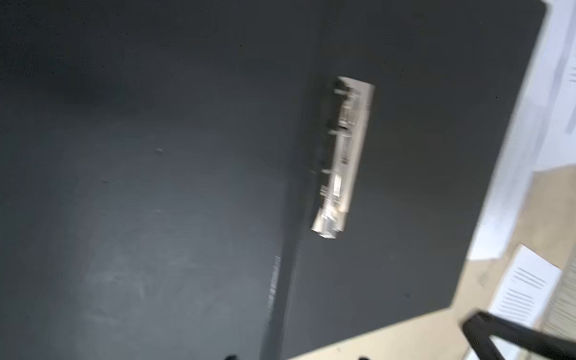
Q1. Give me the depth of the spot at pixel (6, 320). Give it in inches. Just the number.
A1. 6

Q2. Between the spot at pixel (6, 320) and the spot at pixel (376, 40), what's the distance, in inches? Just the number.
A2. 10

Q3. Is the spot at pixel (214, 242) nearer the camera than the spot at pixel (18, 239), or is it the reverse?
A3. spot at pixel (18, 239)

Q4. Is the spot at pixel (156, 6) or the spot at pixel (376, 40) the nearer one?
A4. spot at pixel (156, 6)

Q5. Is the spot at pixel (473, 14) less than 5 in from the camera?
A5. No

